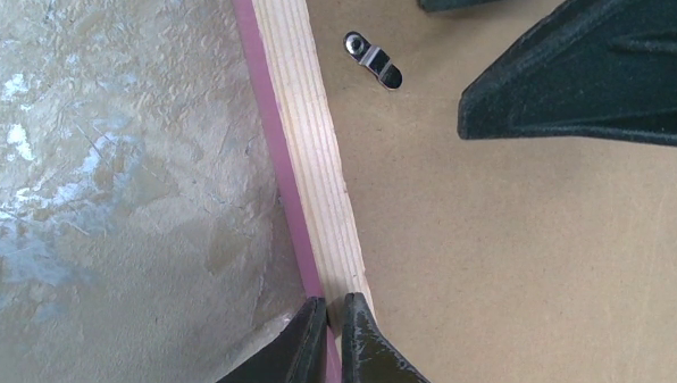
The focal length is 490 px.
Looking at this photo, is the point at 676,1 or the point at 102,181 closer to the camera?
the point at 676,1

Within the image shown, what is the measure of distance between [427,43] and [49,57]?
11.2 centimetres

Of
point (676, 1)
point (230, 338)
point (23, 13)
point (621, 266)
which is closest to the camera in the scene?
point (676, 1)

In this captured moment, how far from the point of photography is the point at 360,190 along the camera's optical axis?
0.161m

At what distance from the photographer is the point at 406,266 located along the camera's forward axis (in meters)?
0.170

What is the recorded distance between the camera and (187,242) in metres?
0.149

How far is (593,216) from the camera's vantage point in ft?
0.672

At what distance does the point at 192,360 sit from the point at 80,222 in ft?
0.174

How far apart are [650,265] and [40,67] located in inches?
9.98

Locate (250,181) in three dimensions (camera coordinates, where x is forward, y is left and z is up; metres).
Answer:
(0.155, 0.027, 0.003)

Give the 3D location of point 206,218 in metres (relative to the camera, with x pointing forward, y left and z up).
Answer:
(0.150, 0.040, -0.008)

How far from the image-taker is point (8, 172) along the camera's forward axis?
0.131 m

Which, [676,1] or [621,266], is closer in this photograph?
[676,1]

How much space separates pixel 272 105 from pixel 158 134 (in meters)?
0.034

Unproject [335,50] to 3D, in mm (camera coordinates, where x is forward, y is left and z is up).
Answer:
(155, 1, 44)

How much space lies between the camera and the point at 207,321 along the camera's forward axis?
15.2 cm

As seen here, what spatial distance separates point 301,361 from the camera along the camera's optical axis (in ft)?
0.297

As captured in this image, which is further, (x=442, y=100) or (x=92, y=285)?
(x=442, y=100)

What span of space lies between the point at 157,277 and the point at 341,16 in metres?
0.097

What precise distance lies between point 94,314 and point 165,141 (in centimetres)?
5.3

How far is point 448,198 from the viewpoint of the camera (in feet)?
0.572

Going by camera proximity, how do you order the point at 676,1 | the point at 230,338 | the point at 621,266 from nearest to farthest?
the point at 676,1, the point at 230,338, the point at 621,266

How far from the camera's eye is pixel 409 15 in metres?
0.164
